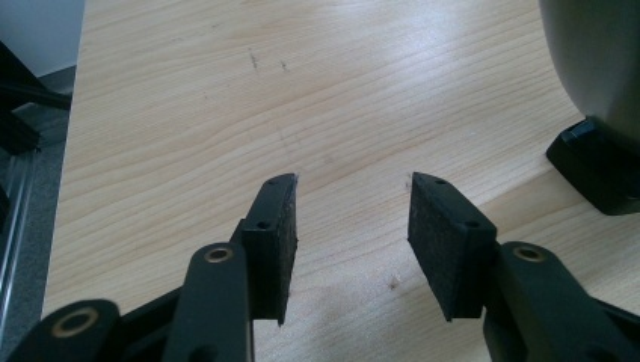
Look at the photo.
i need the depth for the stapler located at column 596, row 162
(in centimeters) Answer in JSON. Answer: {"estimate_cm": 15.2}
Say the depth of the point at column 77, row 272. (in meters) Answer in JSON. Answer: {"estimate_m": 0.175}
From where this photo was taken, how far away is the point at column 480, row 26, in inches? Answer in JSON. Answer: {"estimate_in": 9.8}
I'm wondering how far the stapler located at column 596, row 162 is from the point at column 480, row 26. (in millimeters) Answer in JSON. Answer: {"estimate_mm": 145}
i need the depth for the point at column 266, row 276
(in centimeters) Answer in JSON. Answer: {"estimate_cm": 7.7}
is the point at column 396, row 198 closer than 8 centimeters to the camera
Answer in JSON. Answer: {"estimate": false}
